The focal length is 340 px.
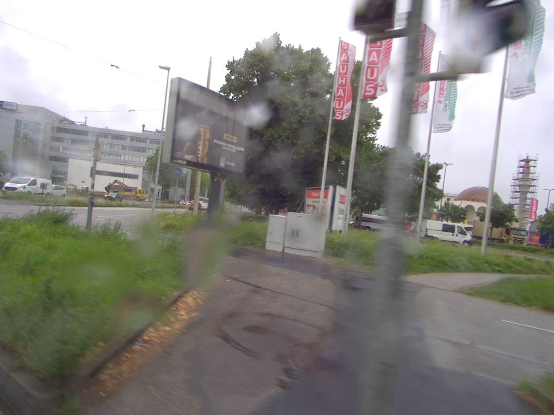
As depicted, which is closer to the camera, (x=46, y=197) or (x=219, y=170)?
(x=219, y=170)

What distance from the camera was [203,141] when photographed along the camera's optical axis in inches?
498

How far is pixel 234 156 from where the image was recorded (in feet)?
45.6

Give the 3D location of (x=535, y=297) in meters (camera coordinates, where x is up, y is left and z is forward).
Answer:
(-1.93, -5.72, 7.61)

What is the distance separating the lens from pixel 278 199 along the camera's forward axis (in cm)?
4254

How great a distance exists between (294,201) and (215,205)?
87.7ft

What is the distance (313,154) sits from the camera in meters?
40.8

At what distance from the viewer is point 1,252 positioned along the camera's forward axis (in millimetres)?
5063

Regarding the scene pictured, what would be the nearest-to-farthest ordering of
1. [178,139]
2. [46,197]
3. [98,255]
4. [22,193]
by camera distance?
[98,255] → [178,139] → [22,193] → [46,197]

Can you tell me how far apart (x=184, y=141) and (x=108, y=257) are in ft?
22.8

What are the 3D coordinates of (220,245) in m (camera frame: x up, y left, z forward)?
(-1.27, 1.95, 11.73)

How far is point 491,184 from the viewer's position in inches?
599

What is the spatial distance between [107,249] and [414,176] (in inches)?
1261

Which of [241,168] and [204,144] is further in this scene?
[241,168]

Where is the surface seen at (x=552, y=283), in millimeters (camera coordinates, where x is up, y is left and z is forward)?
(-1848, -6913, 8644)

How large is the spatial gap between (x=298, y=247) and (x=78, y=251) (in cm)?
620

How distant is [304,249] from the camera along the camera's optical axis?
10.7 meters

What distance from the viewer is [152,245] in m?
7.02

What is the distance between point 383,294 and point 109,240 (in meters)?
5.67

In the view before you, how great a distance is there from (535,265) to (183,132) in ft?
47.7

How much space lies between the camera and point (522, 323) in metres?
5.77

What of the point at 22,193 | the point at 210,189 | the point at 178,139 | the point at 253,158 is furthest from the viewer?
the point at 253,158

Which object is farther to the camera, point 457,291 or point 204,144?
point 204,144
